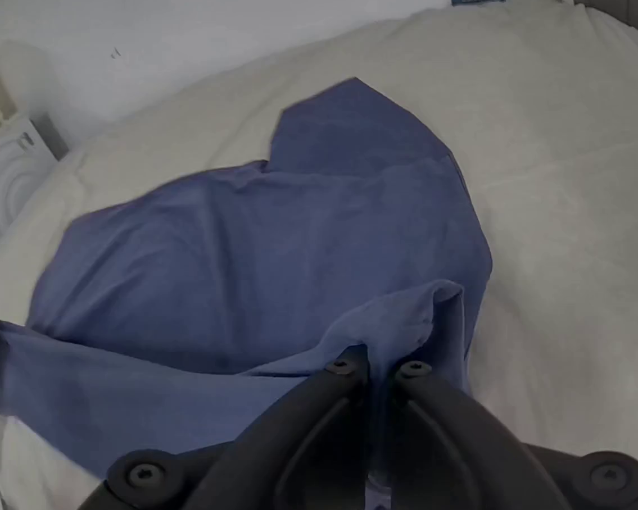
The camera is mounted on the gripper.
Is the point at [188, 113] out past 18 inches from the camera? yes
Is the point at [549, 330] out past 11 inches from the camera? no
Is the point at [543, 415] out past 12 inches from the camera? no
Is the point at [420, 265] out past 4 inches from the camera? yes
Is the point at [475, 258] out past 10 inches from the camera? no
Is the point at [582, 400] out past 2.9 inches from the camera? yes
